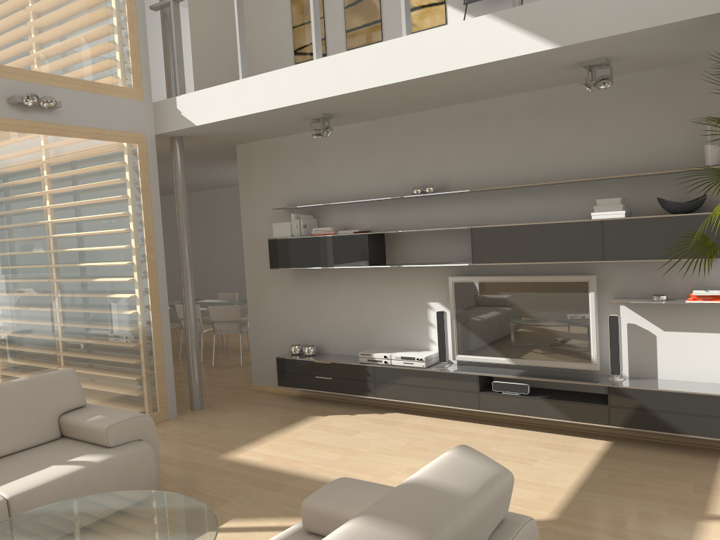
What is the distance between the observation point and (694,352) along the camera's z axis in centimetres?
445

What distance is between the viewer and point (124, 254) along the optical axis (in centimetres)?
559

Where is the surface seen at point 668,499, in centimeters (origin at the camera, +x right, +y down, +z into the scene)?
(181, 135, 365)

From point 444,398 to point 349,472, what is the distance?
4.09 ft

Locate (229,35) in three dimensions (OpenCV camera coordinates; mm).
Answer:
(-1408, -2531, 6731)

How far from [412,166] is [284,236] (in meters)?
1.46

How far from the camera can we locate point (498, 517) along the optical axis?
2.21m

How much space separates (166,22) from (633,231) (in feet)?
15.1

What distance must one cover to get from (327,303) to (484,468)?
13.6ft

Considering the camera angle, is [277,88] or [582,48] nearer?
[582,48]

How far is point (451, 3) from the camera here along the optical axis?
526 cm

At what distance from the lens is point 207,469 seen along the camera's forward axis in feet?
15.0

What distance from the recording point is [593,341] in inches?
187

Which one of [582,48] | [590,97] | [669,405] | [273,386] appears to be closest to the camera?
[582,48]

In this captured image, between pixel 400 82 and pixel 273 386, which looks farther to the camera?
pixel 273 386

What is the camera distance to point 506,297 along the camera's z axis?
511 centimetres

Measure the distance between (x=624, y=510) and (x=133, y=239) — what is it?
14.6 feet

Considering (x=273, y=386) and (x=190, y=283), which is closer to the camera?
(x=190, y=283)

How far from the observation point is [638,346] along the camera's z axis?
4.65 m

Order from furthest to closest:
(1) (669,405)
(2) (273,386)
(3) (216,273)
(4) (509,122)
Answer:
1. (3) (216,273)
2. (2) (273,386)
3. (4) (509,122)
4. (1) (669,405)

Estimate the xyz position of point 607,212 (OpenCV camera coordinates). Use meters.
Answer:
(1.77, -0.41, 4.45)

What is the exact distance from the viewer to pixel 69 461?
144 inches

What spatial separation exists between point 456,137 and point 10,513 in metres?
4.14
